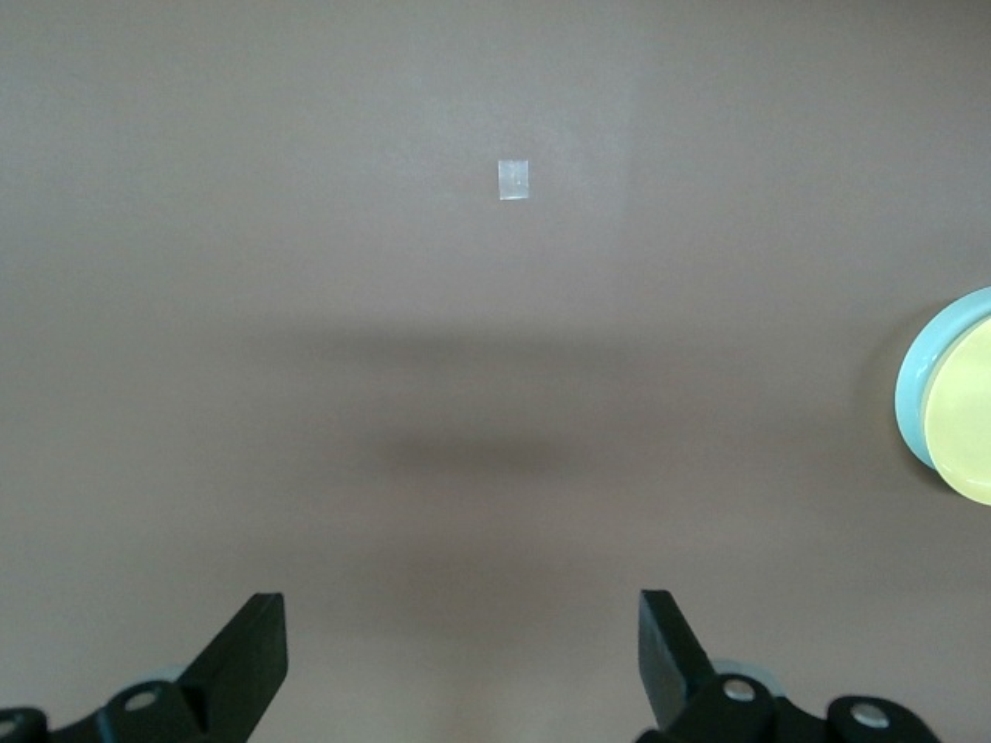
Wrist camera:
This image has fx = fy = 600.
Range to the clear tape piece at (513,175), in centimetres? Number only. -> 48.0
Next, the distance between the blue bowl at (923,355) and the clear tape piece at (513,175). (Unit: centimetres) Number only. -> 38.1
